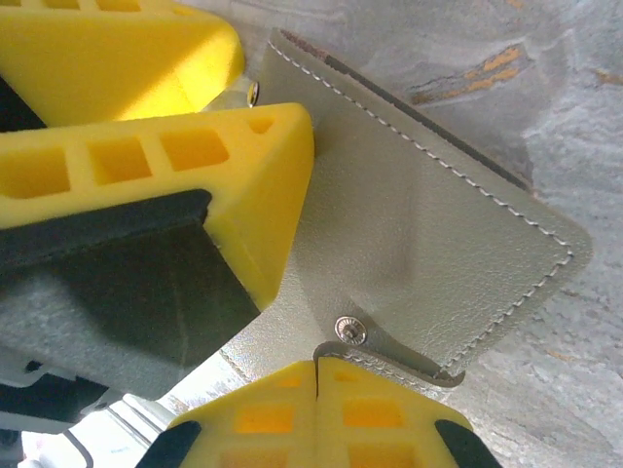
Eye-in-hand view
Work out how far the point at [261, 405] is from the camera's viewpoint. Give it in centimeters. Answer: 7.1 centimeters
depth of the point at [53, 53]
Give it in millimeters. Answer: 86 millimeters
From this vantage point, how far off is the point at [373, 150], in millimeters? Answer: 80 millimeters
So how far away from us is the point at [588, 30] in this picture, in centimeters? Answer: 6.6 centimeters
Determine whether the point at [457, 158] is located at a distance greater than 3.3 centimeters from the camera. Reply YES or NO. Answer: YES
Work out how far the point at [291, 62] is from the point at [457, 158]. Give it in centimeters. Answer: 4.4 centimeters
